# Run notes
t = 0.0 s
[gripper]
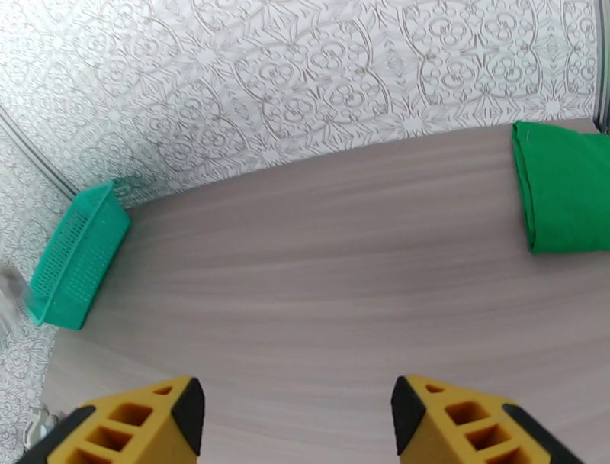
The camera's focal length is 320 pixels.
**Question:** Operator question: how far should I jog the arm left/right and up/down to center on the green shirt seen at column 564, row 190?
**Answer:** 26.5 centimeters right, 1.5 centimeters up

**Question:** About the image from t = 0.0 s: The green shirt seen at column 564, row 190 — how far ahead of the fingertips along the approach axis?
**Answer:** 17.4 centimeters

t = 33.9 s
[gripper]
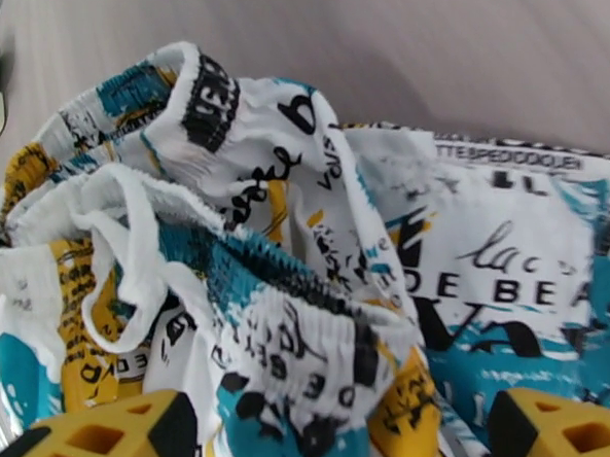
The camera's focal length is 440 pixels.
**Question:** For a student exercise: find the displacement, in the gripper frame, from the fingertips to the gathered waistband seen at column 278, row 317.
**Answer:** 2.0 centimeters left, 1.2 centimeters up, 2.1 centimeters forward

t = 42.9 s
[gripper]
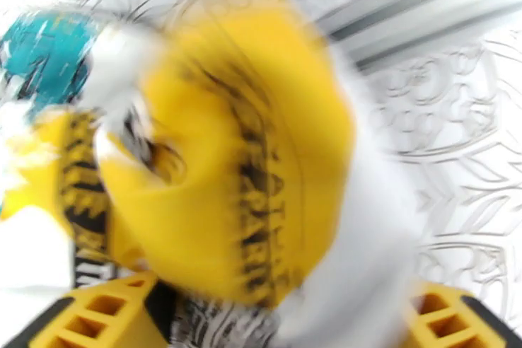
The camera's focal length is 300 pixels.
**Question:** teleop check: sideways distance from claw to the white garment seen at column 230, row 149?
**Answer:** 1.2 centimeters left

